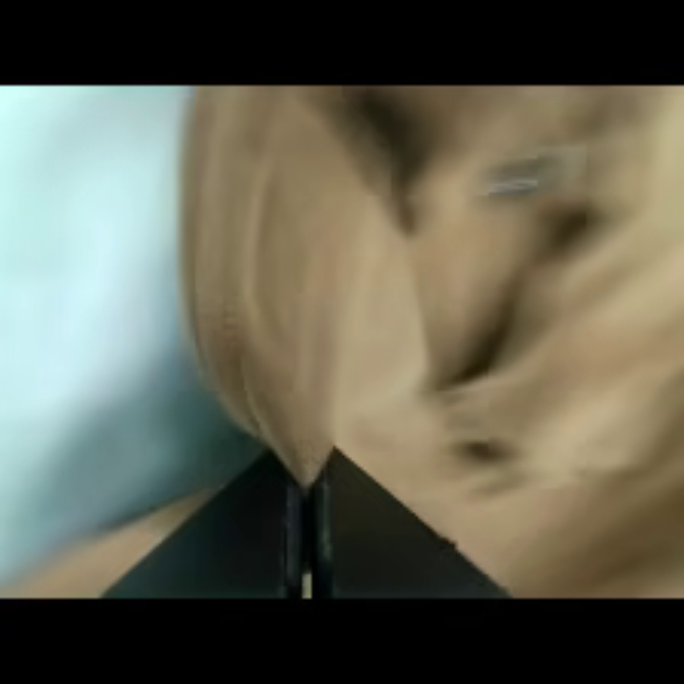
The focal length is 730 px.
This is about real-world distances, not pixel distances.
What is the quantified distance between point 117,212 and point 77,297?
0.087 feet

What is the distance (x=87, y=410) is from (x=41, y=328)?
3.3 cm

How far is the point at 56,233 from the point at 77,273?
0.043ft

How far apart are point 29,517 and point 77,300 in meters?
0.075

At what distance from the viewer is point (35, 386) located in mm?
209

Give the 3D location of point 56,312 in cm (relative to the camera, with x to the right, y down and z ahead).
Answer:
(-7.2, -1.1, 20.2)

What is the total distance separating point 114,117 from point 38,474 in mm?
109

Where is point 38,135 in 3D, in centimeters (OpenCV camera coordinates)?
(-6.8, -5.3, 17.8)

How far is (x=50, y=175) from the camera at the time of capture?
0.184m

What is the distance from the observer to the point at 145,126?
193 millimetres

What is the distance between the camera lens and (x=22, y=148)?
17.7 centimetres

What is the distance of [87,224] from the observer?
0.642ft

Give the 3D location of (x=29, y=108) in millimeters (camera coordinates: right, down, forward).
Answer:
(-69, -58, 174)

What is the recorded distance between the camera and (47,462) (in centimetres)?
22.4

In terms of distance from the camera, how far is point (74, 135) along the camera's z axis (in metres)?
0.183

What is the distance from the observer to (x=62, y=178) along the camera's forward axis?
186 millimetres

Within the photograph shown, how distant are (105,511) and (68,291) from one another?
8.3 cm

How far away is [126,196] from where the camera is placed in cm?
19.9
